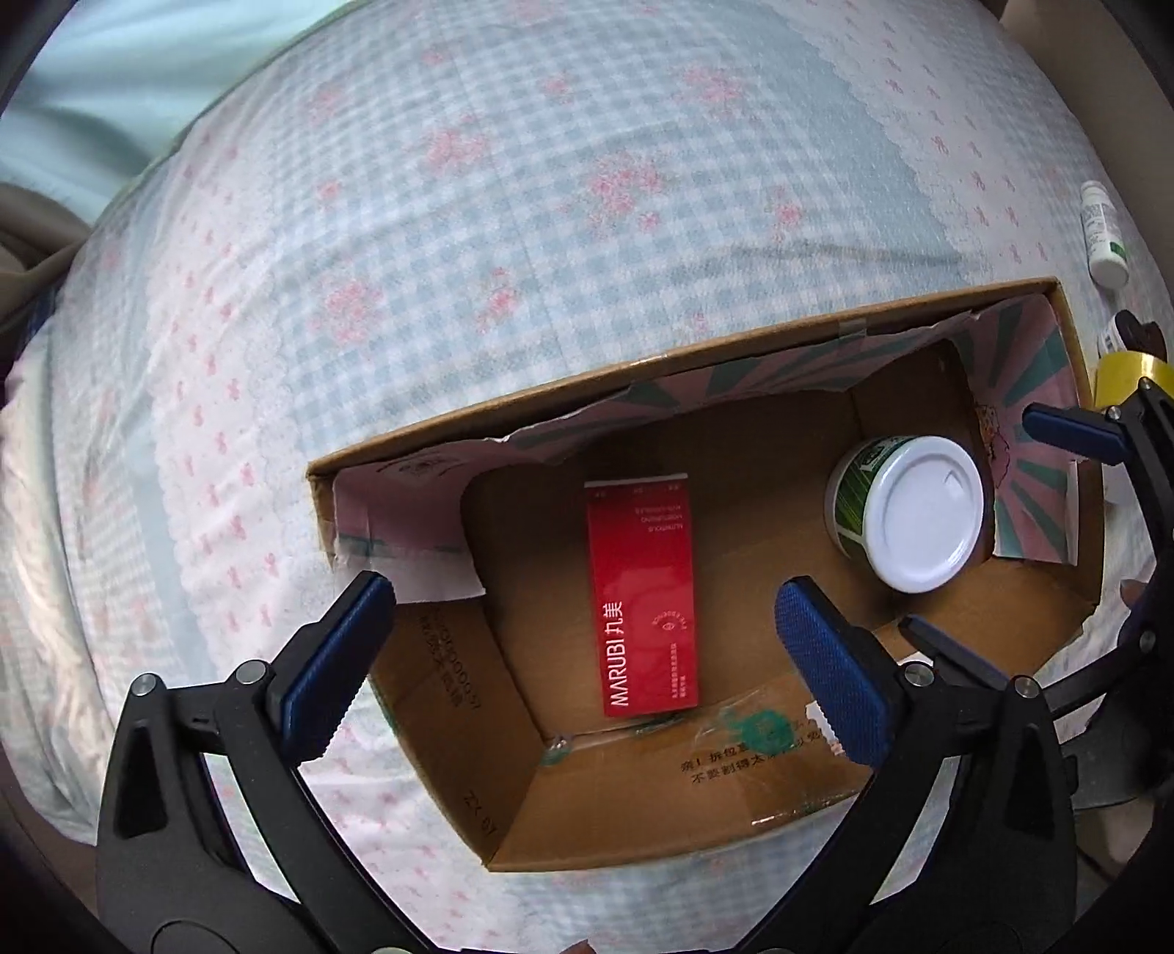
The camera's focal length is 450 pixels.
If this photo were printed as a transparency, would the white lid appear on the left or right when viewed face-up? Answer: Right
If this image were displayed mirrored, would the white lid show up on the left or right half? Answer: Left
